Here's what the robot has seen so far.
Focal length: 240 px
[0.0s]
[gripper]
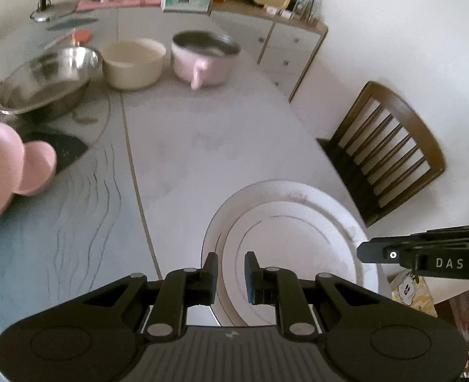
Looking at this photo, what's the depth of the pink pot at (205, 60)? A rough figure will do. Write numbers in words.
thirty-one centimetres
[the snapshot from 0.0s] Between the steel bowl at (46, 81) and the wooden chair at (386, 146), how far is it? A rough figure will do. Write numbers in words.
one hundred eight centimetres
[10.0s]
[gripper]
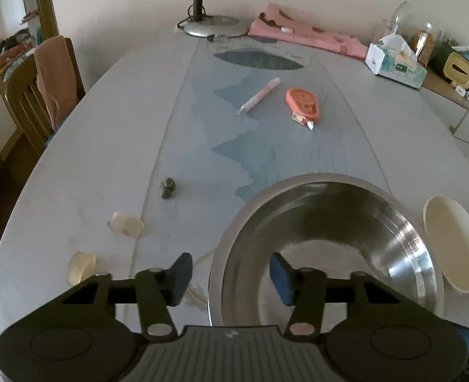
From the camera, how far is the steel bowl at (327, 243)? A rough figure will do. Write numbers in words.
twenty-one centimetres
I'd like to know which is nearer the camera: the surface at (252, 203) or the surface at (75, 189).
the surface at (252, 203)
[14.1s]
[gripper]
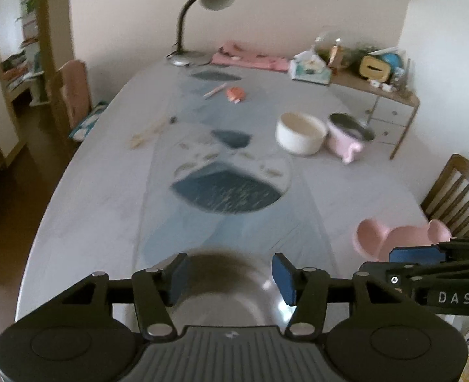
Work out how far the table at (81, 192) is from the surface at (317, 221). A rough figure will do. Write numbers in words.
forty-two centimetres
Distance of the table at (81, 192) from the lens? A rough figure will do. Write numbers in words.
thirty-eight centimetres
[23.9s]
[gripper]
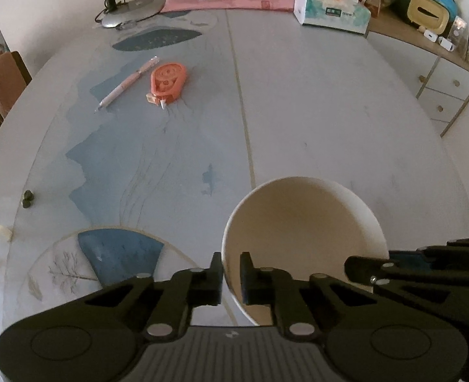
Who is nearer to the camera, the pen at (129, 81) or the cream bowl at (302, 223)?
the cream bowl
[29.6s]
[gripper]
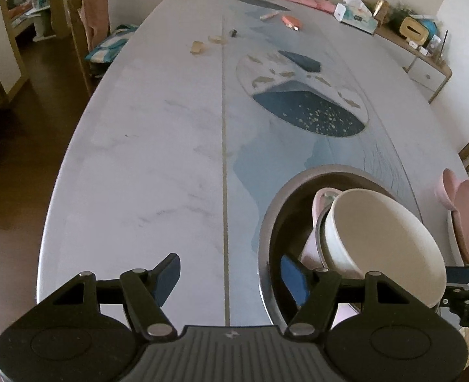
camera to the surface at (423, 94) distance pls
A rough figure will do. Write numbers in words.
ninety-six centimetres
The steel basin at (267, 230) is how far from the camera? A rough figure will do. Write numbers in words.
seventeen centimetres
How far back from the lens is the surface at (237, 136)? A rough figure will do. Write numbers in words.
twenty-nine centimetres
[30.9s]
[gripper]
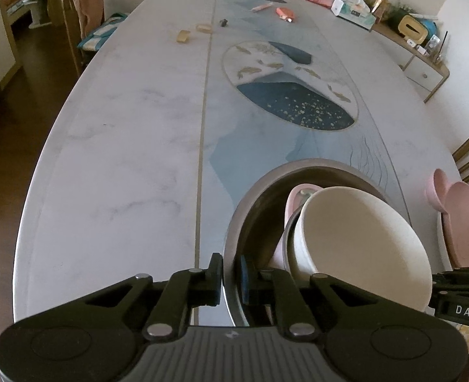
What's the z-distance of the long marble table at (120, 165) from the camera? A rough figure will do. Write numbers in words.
twenty-three centimetres
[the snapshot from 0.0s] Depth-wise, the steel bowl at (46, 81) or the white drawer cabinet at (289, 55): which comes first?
the steel bowl
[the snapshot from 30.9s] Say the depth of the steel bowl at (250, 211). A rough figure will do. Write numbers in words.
sixteen centimetres
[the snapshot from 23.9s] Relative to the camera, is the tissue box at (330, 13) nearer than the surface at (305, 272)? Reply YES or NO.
NO
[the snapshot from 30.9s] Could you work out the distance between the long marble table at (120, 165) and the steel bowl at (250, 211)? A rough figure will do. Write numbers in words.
fifteen centimetres
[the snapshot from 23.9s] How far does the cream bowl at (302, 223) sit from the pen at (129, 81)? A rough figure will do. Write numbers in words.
thirty-one centimetres
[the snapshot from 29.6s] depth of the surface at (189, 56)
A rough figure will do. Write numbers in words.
thirty-seven centimetres
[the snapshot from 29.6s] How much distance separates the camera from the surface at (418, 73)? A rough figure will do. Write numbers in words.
eighty-five centimetres
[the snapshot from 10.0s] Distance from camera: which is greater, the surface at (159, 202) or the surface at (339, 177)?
the surface at (159, 202)
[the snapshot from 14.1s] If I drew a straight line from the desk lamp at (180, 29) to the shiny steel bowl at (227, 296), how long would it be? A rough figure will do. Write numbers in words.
one hundred one centimetres
